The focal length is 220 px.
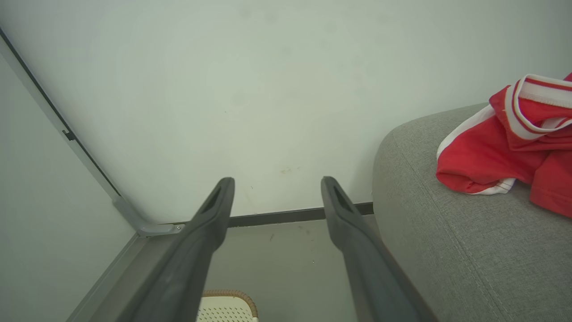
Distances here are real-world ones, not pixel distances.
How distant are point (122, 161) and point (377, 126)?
79.1 centimetres

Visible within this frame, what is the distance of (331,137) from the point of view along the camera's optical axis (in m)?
0.567

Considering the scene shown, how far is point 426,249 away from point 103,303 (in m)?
0.906

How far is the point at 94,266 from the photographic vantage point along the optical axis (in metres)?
0.677

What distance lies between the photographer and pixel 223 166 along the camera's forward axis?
2.200ft

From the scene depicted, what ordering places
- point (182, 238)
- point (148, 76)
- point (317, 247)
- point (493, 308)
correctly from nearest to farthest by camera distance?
point (182, 238) → point (493, 308) → point (148, 76) → point (317, 247)

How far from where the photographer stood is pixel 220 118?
0.583 metres

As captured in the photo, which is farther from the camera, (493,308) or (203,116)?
(203,116)

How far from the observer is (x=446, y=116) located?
393mm

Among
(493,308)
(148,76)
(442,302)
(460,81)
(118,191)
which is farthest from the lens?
(118,191)

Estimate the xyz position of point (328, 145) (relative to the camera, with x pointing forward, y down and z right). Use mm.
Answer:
(581, -85, 111)

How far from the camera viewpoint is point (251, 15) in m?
0.442

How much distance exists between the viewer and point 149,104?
590 millimetres

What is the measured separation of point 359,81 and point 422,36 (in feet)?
0.451

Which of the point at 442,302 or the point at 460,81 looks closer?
the point at 442,302

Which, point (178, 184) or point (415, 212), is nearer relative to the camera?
point (415, 212)

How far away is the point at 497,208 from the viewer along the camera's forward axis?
21.8 cm

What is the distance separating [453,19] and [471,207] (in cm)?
37.9

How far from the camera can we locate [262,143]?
1.998ft

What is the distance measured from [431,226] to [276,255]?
49.5 cm

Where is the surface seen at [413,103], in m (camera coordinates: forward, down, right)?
(0.489, -0.166, 0.286)

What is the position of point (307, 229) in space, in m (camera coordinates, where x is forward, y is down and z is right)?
(0.728, 0.172, 0.071)

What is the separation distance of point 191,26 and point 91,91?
36.7 cm
